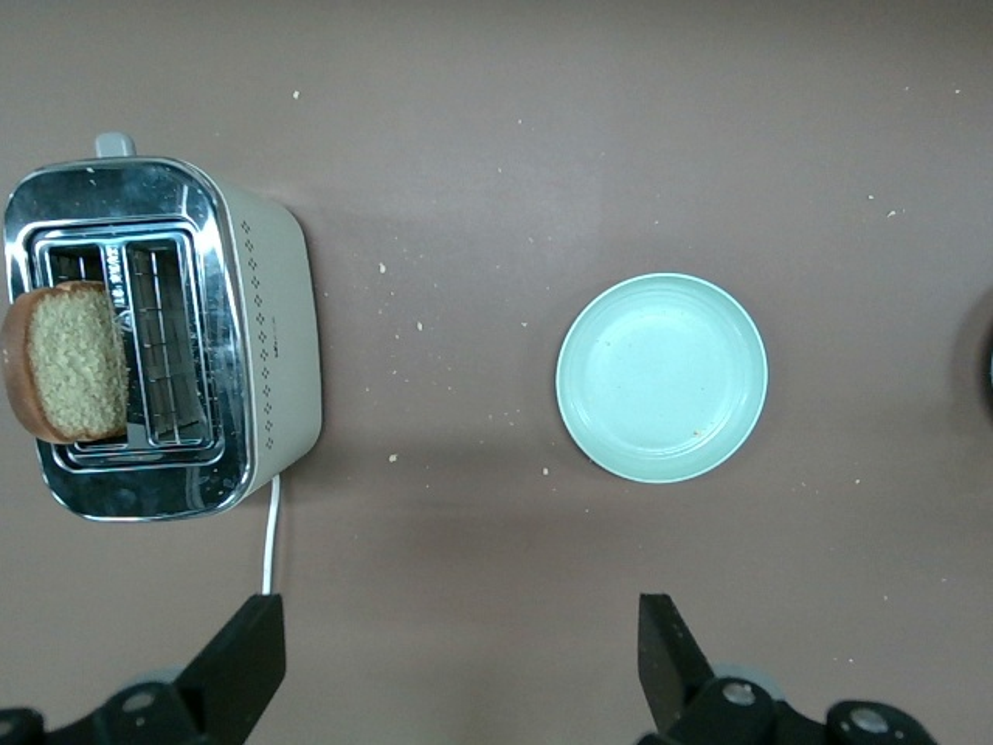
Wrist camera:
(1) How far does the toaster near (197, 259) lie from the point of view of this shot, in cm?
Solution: Somewhere near 39.3 centimeters.
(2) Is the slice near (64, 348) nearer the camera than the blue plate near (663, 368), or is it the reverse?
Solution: The nearer one is the slice.
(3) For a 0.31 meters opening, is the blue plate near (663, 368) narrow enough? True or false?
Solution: true
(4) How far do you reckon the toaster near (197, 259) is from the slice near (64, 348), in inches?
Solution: Somewhere around 3.9 inches.
